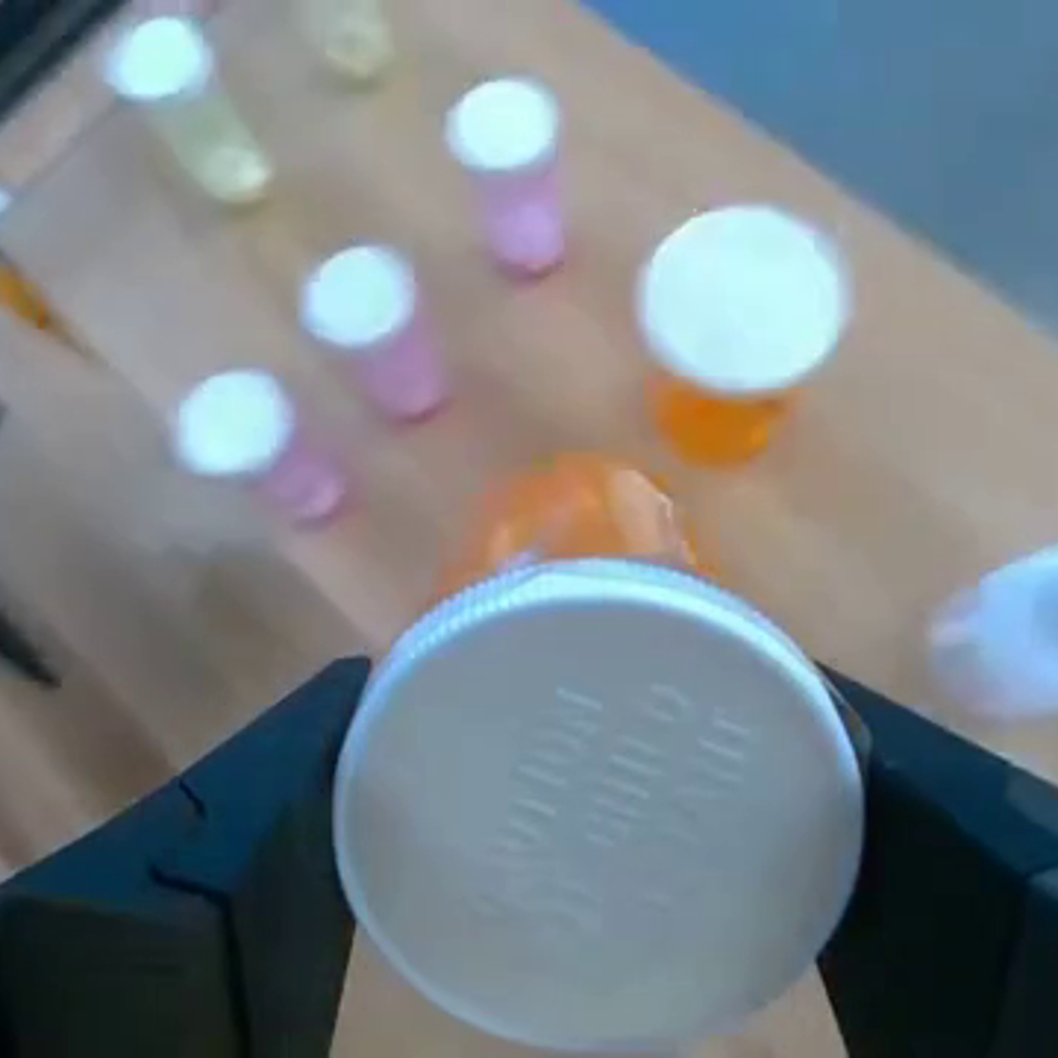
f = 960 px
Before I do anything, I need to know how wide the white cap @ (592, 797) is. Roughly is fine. 4 centimeters
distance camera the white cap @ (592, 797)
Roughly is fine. 8 centimeters
